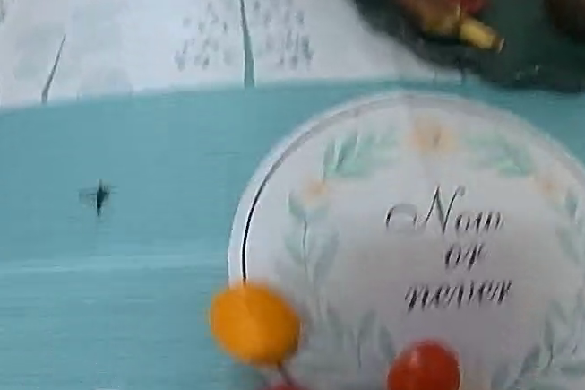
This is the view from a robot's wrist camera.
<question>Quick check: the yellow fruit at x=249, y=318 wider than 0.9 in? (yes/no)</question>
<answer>yes</answer>
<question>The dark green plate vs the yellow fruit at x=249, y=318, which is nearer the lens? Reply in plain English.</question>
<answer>The yellow fruit, I think.</answer>
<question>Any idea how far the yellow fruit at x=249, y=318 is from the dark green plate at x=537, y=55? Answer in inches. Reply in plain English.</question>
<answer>That's roughly 9.7 in.</answer>
